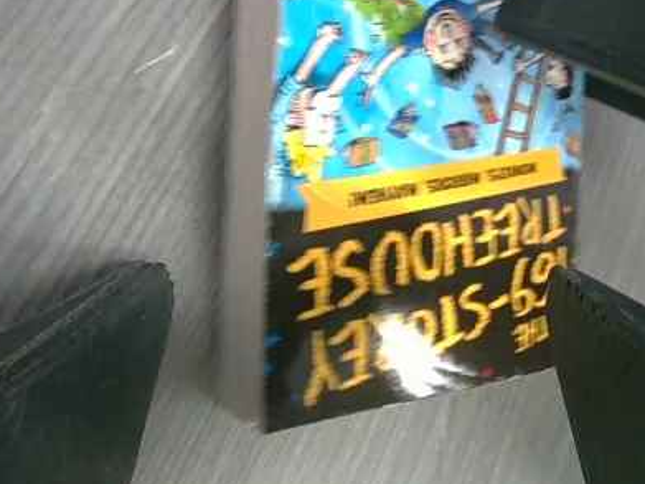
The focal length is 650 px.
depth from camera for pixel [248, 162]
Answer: It's 15.6 cm away.
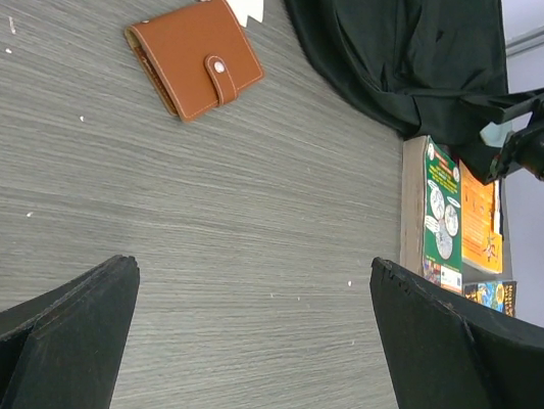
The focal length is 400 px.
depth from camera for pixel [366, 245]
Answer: It's 46.5 cm away.
